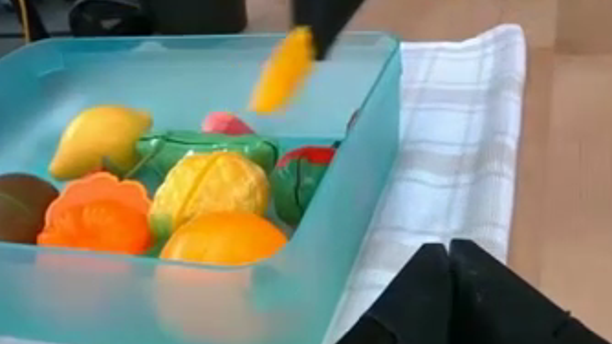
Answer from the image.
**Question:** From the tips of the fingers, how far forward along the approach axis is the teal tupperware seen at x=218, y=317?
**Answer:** Approx. 0.083 metres

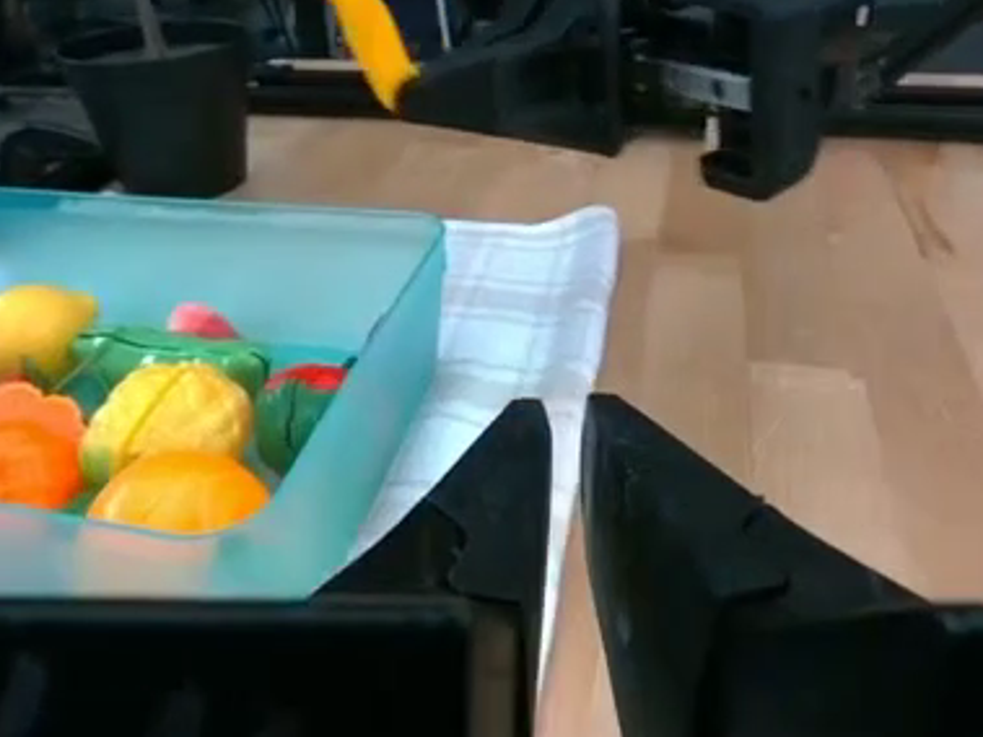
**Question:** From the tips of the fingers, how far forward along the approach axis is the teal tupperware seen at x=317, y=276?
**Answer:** Approx. 0.253 metres

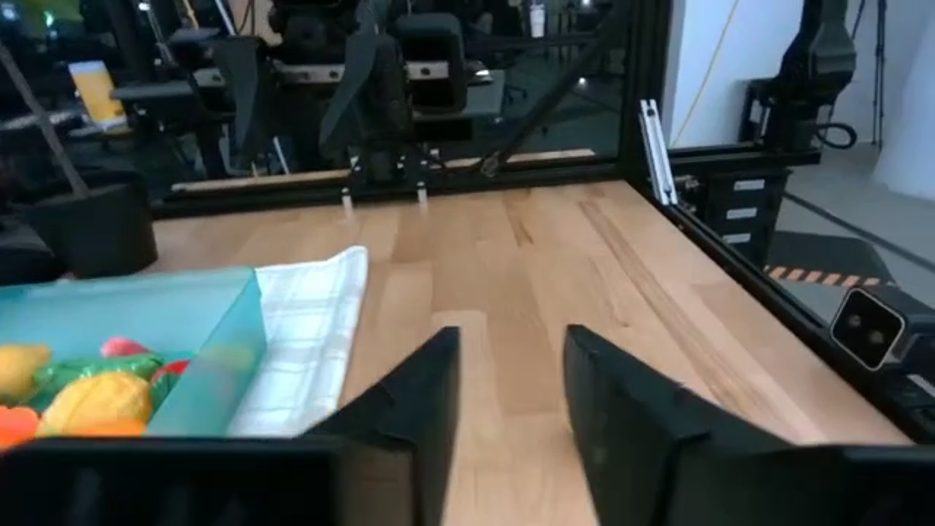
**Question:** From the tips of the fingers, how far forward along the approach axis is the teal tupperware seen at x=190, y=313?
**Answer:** Approx. 0.243 metres

